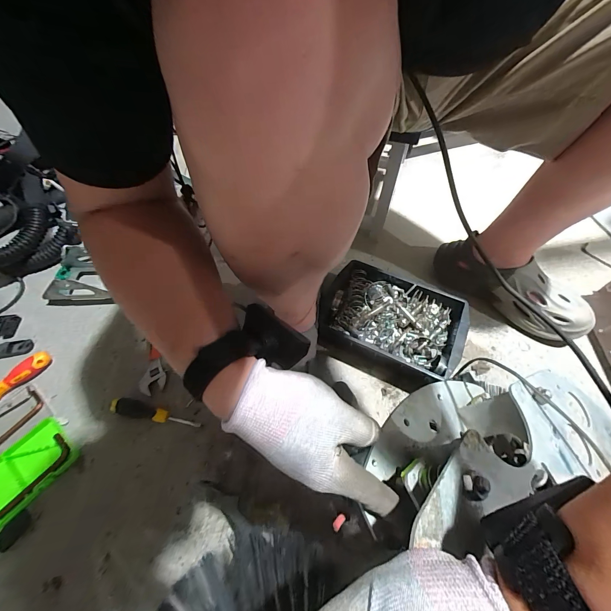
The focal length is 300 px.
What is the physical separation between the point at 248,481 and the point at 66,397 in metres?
0.373

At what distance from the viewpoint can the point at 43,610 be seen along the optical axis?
410 millimetres

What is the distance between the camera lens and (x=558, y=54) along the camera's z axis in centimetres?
33.5

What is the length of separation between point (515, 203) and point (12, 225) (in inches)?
44.14

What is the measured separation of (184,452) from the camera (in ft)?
1.703

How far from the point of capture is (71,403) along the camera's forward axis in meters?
0.549

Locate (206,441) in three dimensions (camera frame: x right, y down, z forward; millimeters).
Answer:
(-173, 237, 529)

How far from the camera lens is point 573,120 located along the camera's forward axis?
377 mm

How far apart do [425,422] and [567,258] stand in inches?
25.72

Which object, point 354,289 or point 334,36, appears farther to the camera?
point 354,289

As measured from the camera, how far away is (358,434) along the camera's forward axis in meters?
0.230

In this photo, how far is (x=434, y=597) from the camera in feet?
0.437

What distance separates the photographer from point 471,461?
0.760 ft

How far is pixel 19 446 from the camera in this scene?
1.643 ft

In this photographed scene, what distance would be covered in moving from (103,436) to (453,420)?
22.36 inches

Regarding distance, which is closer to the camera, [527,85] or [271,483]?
[527,85]

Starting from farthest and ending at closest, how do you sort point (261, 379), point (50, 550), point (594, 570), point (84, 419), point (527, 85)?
point (84, 419), point (50, 550), point (527, 85), point (261, 379), point (594, 570)

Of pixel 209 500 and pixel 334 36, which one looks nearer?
pixel 334 36

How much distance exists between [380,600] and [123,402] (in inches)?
21.14

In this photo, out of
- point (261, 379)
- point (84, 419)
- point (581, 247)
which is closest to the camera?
point (261, 379)

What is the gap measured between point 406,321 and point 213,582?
460 millimetres

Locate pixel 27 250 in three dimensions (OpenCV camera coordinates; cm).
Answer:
(-64.7, -12.8, 68.5)

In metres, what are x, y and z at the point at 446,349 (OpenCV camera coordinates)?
(0.259, 0.081, 0.561)
